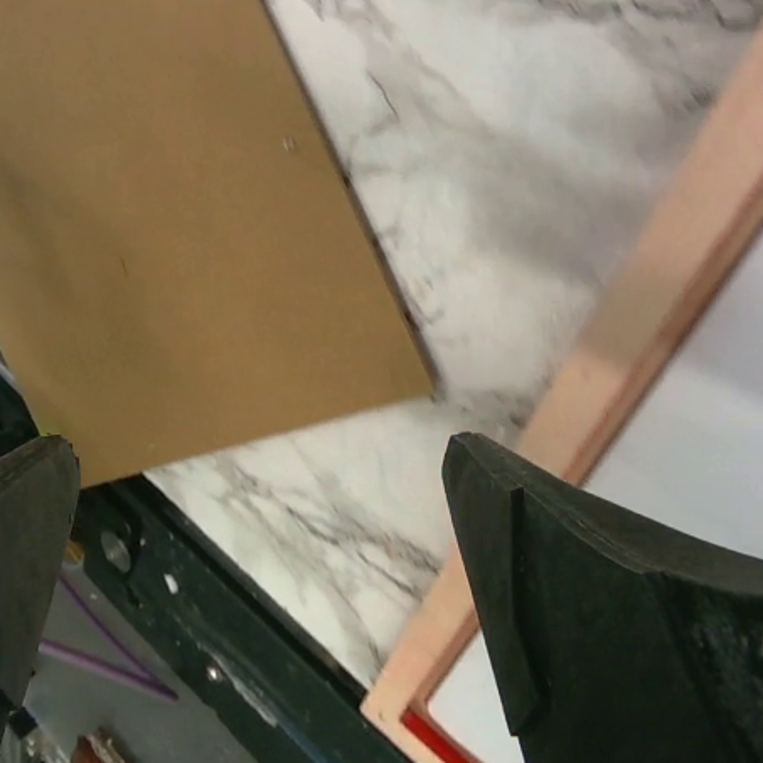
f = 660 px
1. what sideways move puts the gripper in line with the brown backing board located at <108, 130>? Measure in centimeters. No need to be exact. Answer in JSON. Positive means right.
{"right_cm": -7}
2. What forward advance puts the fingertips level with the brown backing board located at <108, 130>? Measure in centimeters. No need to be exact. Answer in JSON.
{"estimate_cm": 19}
